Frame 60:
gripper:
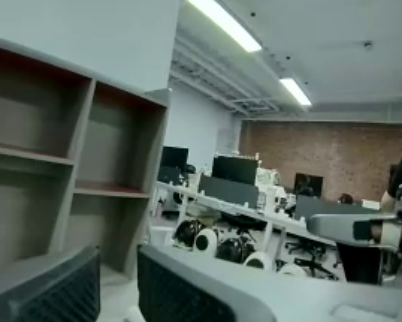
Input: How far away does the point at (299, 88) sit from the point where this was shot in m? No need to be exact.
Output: 3.8
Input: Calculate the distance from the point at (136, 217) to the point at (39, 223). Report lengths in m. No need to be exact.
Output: 0.3
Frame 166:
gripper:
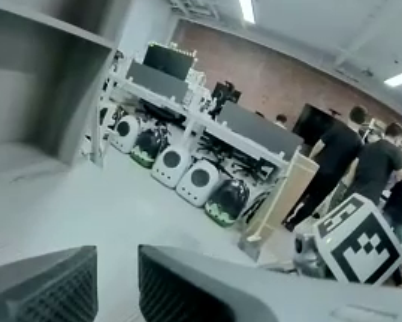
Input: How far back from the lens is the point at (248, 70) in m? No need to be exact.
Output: 5.0
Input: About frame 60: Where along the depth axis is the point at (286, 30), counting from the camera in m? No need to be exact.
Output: 2.8
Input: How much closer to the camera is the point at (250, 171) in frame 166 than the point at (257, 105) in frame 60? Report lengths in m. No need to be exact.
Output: 1.3
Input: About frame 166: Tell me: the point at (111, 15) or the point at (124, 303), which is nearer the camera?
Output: point at (124, 303)
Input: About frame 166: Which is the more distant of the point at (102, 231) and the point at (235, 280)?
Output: point at (102, 231)
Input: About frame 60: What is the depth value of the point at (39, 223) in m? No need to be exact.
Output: 0.5
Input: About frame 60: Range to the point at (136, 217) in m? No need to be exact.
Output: 0.7
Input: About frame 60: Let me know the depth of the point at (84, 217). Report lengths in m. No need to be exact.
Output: 0.6
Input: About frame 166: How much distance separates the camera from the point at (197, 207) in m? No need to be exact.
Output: 2.3
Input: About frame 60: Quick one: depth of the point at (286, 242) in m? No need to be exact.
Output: 4.3
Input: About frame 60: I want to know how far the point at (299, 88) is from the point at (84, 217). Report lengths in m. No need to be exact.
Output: 4.0
